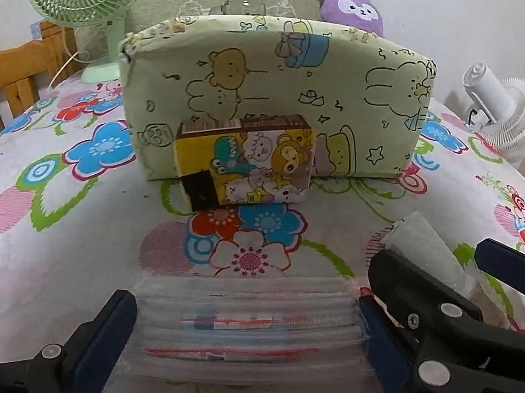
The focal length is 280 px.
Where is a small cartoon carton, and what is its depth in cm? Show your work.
Position in the image: (238, 161)
Endpoints: (177, 167), (313, 155)
Size in pixels = sqrt((313 - 177)^2 + (167 - 155)^2) = 137 px
True size: about 7.3 cm
Distance from the camera = focal length * true size / size in pixels = 280 * 7.3 / 137 = 14.9 cm
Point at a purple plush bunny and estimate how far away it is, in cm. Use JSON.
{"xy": [347, 8], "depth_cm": 41.4}
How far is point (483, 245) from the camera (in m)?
0.119
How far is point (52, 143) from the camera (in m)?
0.242
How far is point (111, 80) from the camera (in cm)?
39.3
